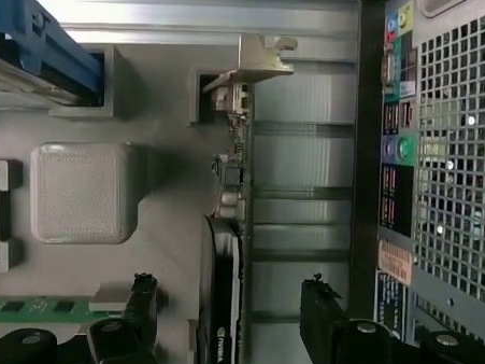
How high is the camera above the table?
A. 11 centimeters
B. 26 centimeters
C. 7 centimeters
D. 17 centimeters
B
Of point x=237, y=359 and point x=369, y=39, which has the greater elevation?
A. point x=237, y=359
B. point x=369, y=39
A
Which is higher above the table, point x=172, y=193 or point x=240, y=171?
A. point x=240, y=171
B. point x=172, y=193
A
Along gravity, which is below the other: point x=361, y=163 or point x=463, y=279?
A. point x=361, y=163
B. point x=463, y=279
A
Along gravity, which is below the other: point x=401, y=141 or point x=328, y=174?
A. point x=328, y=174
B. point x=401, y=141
A
